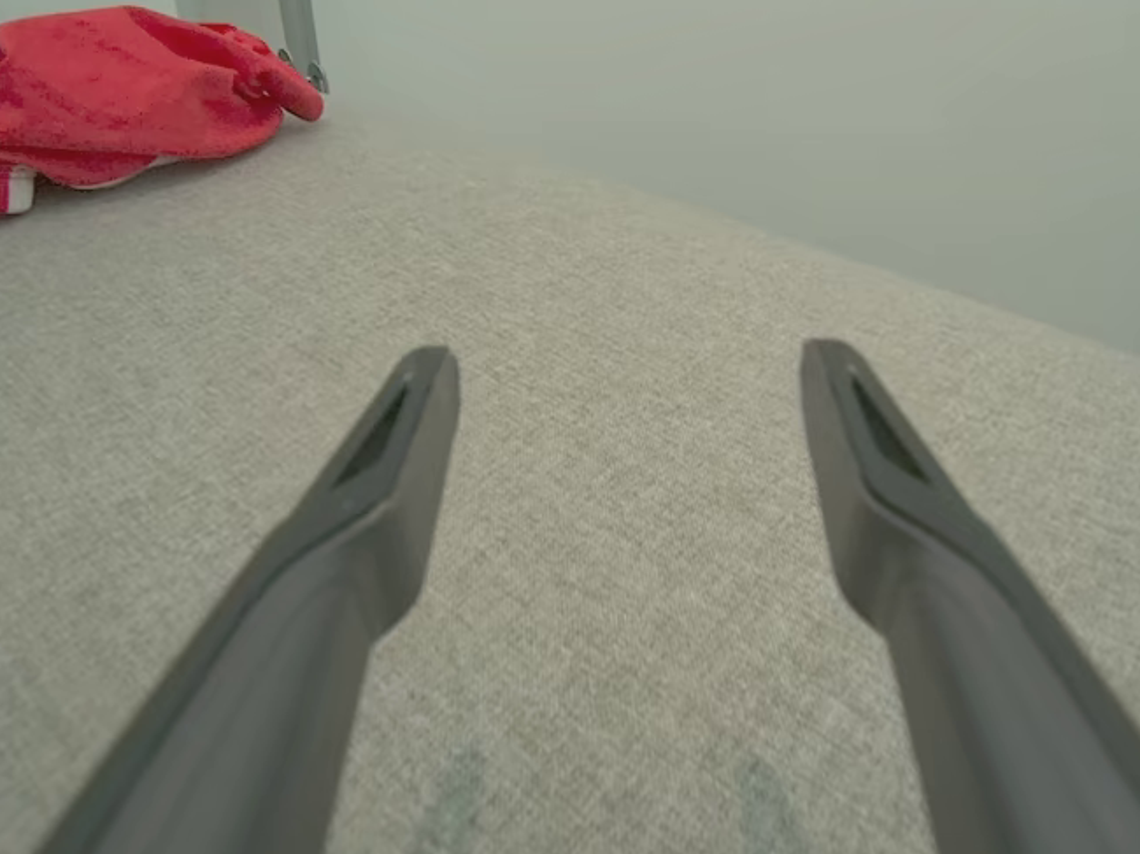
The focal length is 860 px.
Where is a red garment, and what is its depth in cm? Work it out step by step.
Pixel: (95, 95)
Opposite edges: (29, 18), (74, 186)
Apparent size = sqrt((74 - 29)^2 + (186 - 18)^2) = 174 px
True size: about 6.6 cm
Depth = focal length * true size / apparent size = 860 * 6.6 / 174 = 32.6 cm
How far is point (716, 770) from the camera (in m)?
0.14
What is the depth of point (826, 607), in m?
0.17
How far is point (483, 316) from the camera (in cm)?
27.0
